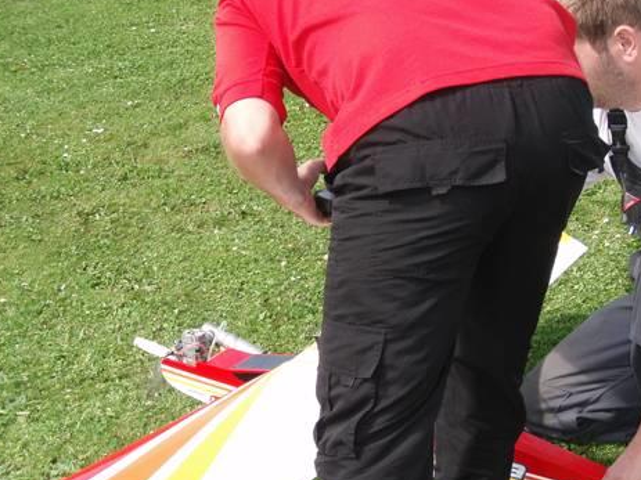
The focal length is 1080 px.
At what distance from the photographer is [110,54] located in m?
8.61

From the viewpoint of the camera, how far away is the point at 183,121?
7.23 metres

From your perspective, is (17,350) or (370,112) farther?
(17,350)

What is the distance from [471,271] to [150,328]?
8.84 feet

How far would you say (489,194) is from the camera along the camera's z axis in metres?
2.40

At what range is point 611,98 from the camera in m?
3.38

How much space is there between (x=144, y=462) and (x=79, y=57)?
228 inches

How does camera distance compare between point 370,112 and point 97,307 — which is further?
point 97,307

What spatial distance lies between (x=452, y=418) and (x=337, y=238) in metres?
0.70

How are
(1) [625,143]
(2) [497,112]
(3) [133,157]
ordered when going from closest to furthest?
(2) [497,112] → (1) [625,143] → (3) [133,157]

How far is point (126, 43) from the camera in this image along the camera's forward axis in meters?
8.80

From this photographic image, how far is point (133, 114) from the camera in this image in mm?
7408

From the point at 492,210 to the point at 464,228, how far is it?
8 cm

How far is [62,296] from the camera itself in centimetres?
522

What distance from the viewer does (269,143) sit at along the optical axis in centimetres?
253

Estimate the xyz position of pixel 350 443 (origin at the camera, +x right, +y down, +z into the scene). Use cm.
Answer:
(7, 47, 248)

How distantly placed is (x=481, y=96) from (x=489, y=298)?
1.90 feet

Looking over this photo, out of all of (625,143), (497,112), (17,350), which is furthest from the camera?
(17,350)

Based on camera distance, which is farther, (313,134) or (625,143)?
(313,134)

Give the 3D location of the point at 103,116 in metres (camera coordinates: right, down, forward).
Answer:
(-1.46, -0.83, 7.41)

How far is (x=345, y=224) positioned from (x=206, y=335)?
198 centimetres

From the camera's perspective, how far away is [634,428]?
389cm

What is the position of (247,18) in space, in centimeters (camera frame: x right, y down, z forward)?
(-17, -53, 263)
